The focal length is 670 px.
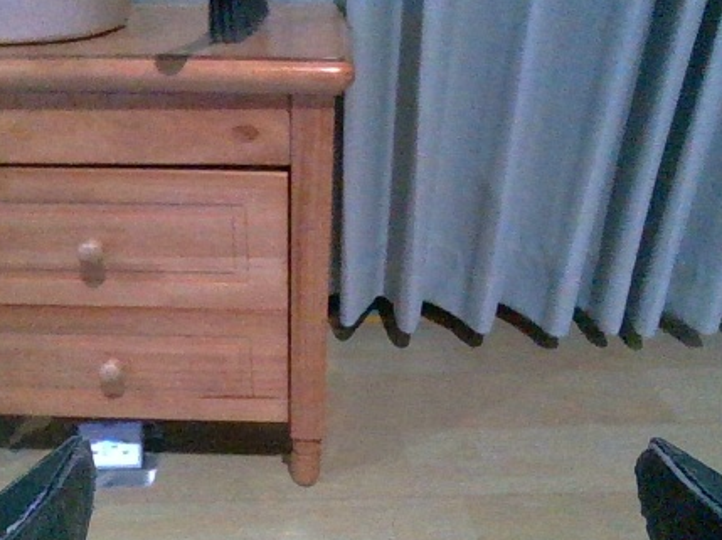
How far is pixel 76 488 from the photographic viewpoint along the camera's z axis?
9.0cm

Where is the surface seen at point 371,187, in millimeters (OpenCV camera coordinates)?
(12, -115, 955)

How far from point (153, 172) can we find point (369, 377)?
0.563 m

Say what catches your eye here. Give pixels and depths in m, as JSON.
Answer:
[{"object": "bench", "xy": [90, 224], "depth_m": 0.638}]

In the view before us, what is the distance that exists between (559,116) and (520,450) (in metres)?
0.458

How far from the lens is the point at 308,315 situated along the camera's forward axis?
0.703 meters

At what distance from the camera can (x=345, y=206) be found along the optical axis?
3.109 feet

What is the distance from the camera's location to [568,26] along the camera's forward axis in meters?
0.887

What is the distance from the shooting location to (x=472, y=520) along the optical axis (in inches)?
32.22

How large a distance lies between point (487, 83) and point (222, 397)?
535 millimetres

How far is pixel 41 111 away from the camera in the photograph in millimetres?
583

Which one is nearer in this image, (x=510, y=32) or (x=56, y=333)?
(x=56, y=333)

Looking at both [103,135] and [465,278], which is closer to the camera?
[103,135]

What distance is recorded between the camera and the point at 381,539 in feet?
2.545

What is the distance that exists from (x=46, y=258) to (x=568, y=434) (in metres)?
0.739

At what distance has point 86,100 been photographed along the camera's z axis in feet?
1.921

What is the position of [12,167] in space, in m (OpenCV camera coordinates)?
(-0.329, -0.098, 0.614)
